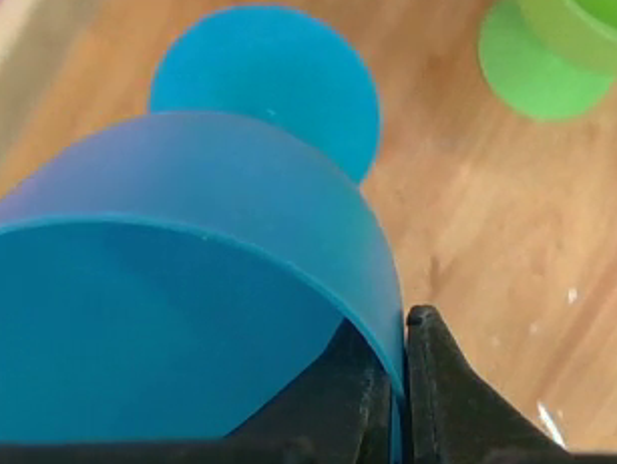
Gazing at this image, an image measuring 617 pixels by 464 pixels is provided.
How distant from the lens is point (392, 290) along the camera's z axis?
0.127m

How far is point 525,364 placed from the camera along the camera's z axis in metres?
0.395

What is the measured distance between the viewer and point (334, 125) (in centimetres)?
24.9

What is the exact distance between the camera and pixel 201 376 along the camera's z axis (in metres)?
0.165

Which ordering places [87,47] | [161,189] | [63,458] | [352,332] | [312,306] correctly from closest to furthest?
[63,458] < [161,189] < [352,332] < [312,306] < [87,47]

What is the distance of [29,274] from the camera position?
0.487 feet

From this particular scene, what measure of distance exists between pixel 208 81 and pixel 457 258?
0.196 meters

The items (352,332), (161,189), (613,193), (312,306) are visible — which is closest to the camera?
(161,189)

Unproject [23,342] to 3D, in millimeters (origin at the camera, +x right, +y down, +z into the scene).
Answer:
(-51, 20, 147)

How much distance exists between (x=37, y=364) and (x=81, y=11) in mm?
301

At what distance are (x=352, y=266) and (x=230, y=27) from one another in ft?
0.497

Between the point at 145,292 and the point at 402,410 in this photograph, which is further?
the point at 145,292

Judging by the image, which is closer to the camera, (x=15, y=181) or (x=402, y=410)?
(x=402, y=410)

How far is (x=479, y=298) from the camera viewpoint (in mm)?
398

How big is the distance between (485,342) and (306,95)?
0.661 ft

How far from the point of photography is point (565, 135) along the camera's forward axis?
15.61 inches

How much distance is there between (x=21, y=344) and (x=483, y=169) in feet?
0.966

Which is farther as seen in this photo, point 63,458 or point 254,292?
point 254,292

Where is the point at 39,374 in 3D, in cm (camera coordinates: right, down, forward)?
(-4.8, 2.6, 14.8)

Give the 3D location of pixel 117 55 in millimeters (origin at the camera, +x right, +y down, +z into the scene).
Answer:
(-97, -91, 417)

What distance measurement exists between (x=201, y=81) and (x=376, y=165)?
0.172 meters

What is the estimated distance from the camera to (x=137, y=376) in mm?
160

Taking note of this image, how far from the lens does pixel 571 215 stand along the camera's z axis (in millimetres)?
395
